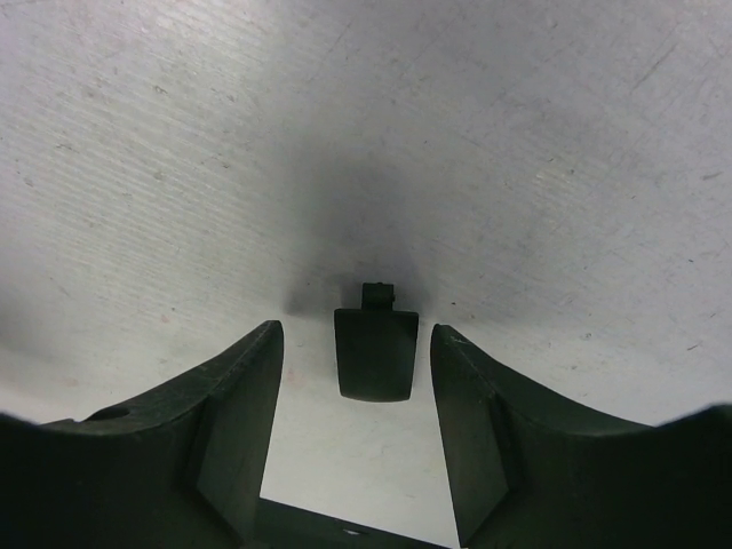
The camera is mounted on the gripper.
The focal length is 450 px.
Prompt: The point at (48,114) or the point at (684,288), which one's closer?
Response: point at (48,114)

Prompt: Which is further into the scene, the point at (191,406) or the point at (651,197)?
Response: point at (651,197)

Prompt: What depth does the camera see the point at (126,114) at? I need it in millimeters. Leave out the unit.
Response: 115

